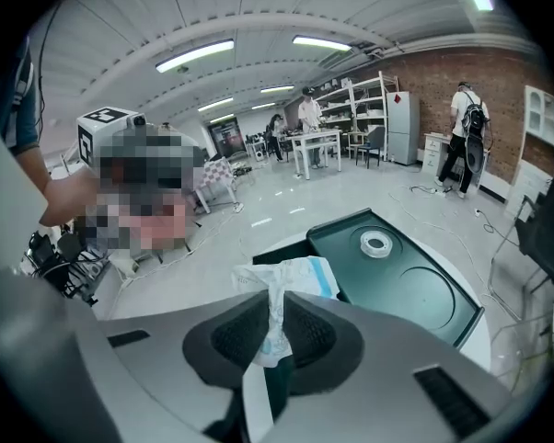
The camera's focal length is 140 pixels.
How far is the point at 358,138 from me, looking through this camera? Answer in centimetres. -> about 278.7 centimetres
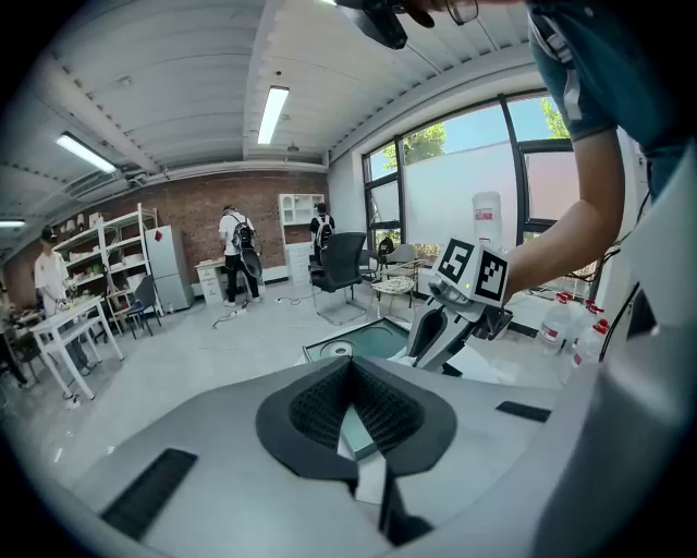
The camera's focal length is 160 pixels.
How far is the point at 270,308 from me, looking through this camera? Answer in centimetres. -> about 226.5 centimetres
